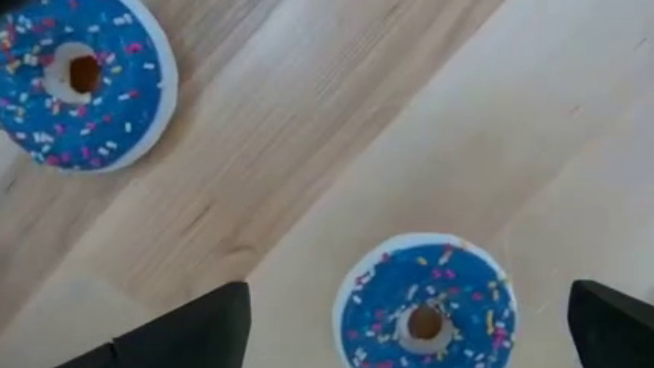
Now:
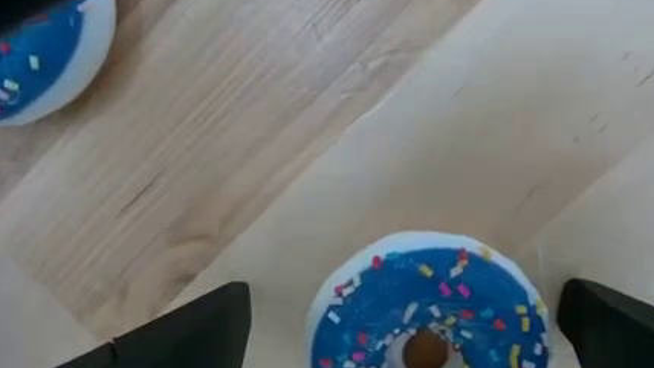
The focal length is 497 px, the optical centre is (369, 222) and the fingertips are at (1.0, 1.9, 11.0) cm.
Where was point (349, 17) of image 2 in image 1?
[352, 75]
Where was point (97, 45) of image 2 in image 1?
[168, 107]
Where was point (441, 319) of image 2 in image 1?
[435, 296]
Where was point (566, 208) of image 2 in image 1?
[522, 208]
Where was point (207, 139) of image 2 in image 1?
[247, 174]
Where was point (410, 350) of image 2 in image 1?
[413, 321]
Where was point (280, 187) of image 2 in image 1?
[304, 207]
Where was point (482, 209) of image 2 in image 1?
[461, 214]
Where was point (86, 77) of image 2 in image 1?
[159, 132]
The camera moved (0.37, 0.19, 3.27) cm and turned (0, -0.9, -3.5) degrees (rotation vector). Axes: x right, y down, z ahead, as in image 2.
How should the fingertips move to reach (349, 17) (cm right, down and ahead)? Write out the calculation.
Same point in image 1: (352, 75)
Lens distortion: small
With the camera's turn undone = (352, 75) rotated by (0, 0.9, 3.5) degrees = (369, 75)
Disparity in y = 75 − 17 = 58 px
Pixels from centre = 75 − 222 = -147 px
Depth = (focal length × move down − pixels from centre × move ahead) / disparity = (497 × 0.19 − (-147) × 3.27) / 58 = (94.43 − (-480.69)) / 58 = 575.12 / 58 = 9.9 cm
Right of the camera = (x − centre x) × depth / focal length = (349 − 369) × 9.9 / 497 = -0.4 cm
Down from the camera = (y − centre y) × depth / focal length = (17 − 222) × 9.9 / 497 = -4.1 cm
Offset = (right, down, depth) − fingertips = (-0.4, -4.1, 9.9) − (1.0, 1.9, 11.0) = (-1.4, -6.0, -1.1) cm
Between the fingers? no
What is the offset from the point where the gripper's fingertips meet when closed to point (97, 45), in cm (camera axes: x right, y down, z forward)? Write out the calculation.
Same point in image 1: (168, 107)
Lens distortion: small
With the camera's turn undone = (168, 107) rotated by (0, 0.9, 3.5) degrees = (184, 96)
Disparity in x = 184 − 97 = 87 px
Pixels from centre = 184 − 369 = -185 px
Depth = (focal length × move right − pixels from centre × move ahead) / disparity = (497 × 0.37 − (-185) × 3.27) / 87 = (183.89 − (-604.95)) / 87 = 788.84 / 87 = 9.1 cm
Right of the camera = (x − centre x) × depth / focal length = (97 − 369) × 9.1 / 497 = -5.0 cm
Down from the camera = (y − centre y) × depth / focal length = (45 − 222) × 9.1 / 497 = -3.2 cm
Offset = (right, down, depth) − fingertips = (-5.0, -3.2, 9.1) − (1.0, 1.9, 11.0) = (-6.0, -5.1, -1.9) cm
Between the fingers? no
